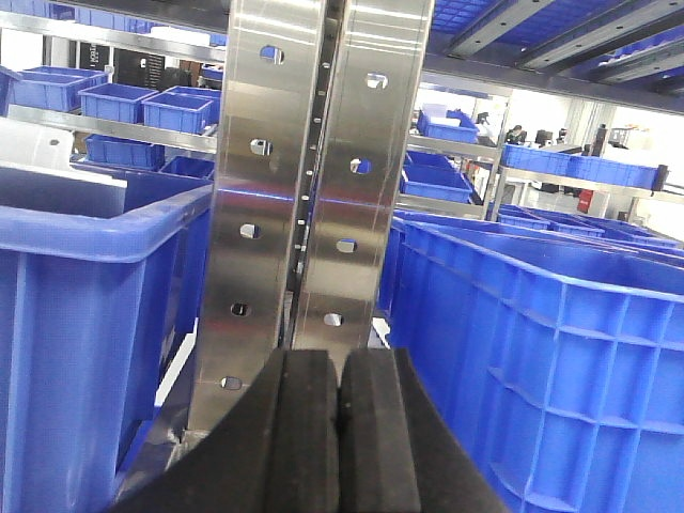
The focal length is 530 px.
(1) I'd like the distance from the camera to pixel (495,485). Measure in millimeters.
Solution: About 350 mm
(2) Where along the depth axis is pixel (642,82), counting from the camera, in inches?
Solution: About 55.0 in
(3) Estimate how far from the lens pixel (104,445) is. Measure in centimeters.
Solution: About 26.6 cm
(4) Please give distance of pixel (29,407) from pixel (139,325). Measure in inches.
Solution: About 2.9 in
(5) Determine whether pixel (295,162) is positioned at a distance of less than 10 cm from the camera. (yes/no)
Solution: No
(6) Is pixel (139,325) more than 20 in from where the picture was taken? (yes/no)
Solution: No
